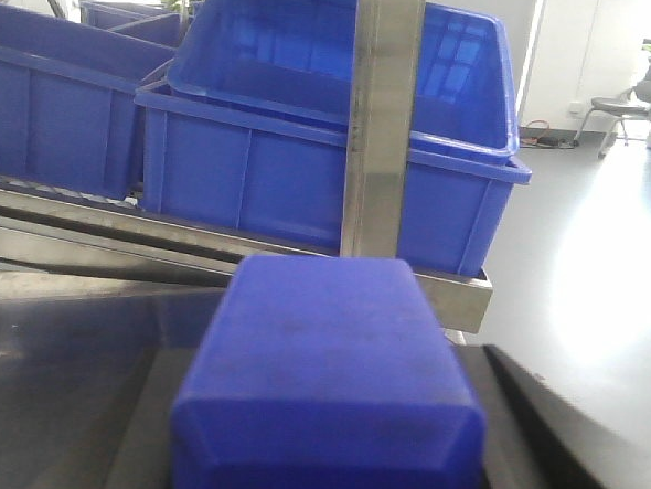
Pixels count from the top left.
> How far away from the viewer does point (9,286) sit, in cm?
Roughly 61 centimeters
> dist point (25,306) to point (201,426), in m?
Roughly 0.59 meters
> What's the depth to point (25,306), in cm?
Roughly 58 centimeters
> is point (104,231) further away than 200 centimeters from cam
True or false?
False
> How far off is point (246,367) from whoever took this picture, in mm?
Roughly 81 millimeters
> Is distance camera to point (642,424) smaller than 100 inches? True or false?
True
